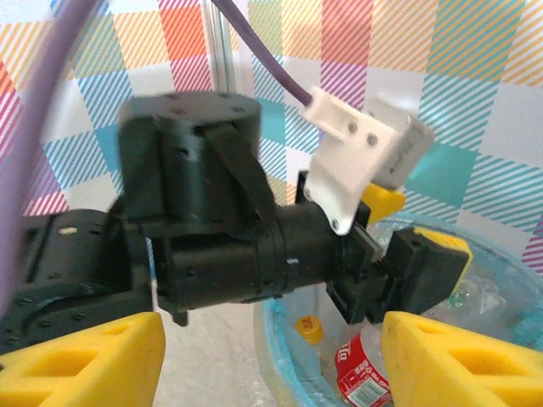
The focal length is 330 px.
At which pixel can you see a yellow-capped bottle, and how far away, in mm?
[307, 326], 385 mm

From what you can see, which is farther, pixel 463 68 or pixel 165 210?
pixel 463 68

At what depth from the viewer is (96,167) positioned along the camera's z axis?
623 mm

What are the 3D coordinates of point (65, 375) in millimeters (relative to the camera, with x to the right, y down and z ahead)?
(-44, 37, 72)

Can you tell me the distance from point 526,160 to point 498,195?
0.184 ft

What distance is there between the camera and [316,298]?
1.407ft

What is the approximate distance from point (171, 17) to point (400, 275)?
0.63 metres

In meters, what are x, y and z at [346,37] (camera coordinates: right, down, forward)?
(0.118, -0.250, 0.495)

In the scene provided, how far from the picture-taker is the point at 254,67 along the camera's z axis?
66.7 centimetres

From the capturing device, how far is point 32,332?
0.492ft

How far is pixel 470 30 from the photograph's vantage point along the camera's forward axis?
1.248 feet

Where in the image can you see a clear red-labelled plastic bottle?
(365, 373)

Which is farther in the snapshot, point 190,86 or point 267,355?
point 190,86

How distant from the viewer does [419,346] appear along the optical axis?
0.233ft

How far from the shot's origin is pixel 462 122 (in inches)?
16.78

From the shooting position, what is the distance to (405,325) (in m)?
0.08

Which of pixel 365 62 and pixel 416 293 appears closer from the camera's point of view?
pixel 416 293

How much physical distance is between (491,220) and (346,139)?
0.37 metres

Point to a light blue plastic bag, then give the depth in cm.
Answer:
[273, 348], 27.3 cm

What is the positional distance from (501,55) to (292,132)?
36.5 cm
